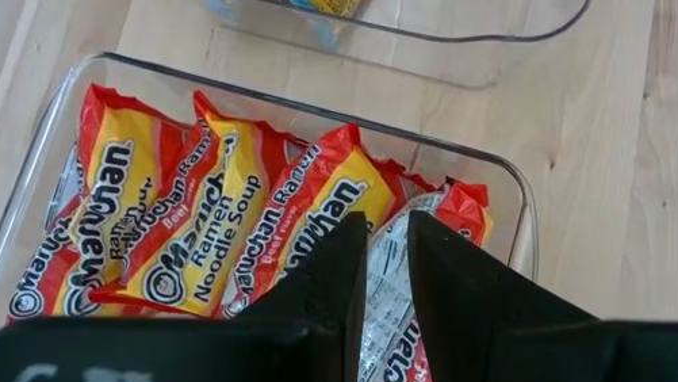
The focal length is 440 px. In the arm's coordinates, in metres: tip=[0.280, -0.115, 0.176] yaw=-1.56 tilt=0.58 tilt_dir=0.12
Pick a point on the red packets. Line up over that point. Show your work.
Red packets: at (206, 221)
Where the gripper would land: (381, 238)
Gap right in the picture ≈ -0.090 m
Gap up in the picture ≈ 0.009 m
Picture right, in the arm's axes = (cos(yaw), sin(yaw)) = (cos(-1.56), sin(-1.56)) = (0.011, -1.000)
Picture up, in the arm's axes = (-sin(yaw), cos(yaw)) = (1.000, 0.011)
Move = gap right * picture right + gap up * picture up = -0.090 * (0.011, -1.000) + 0.009 * (1.000, 0.011) = (0.008, 0.090) m
Target = tip + move = (0.280, -0.115) + (0.008, 0.090) = (0.288, -0.025) m
Distance to move = sqrt(0.008^2 + 0.090^2) = 0.090 m
Already lined up (within 0.02 m)? 0.090 >= 0.02, so no
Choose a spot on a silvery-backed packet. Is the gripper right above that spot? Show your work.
Silvery-backed packet: at (383, 295)
Where the gripper would land: (381, 238)
Gap right in the picture ≈ 0.001 m
Gap up in the picture ≈ -0.026 m
Picture right, in the arm's axes = (cos(yaw), sin(yaw)) = (cos(-1.56), sin(-1.56)) = (0.011, -1.000)
Picture up, in the arm's axes = (-sin(yaw), cos(yaw)) = (1.000, 0.011)
Move = gap right * picture right + gap up * picture up = 0.001 * (0.011, -1.000) + (-0.026) * (1.000, 0.011) = (-0.026, -0.001) m
Target = tip + move = (0.280, -0.115) + (-0.026, -0.001) = (0.254, -0.116) m
Distance to move = sqrt((-0.026)^2 + (-0.001)^2) = 0.026 m
Lined up (within 0.02 m)? 0.026 >= 0.02, so no
